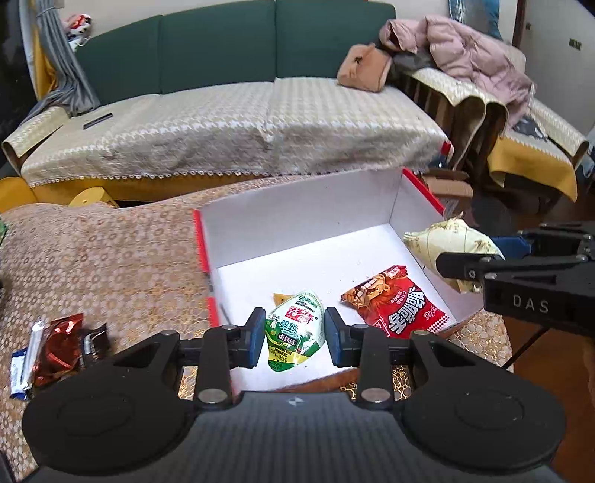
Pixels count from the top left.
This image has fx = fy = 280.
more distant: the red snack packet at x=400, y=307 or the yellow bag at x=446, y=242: the red snack packet
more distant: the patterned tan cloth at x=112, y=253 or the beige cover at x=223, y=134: the beige cover
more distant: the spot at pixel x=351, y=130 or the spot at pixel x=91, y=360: the spot at pixel x=351, y=130
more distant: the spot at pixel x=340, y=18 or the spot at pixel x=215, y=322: the spot at pixel x=340, y=18
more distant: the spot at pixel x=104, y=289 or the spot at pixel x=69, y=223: the spot at pixel x=69, y=223
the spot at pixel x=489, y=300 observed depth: 0.109 meters
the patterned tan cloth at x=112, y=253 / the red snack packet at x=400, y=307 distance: 0.438 meters
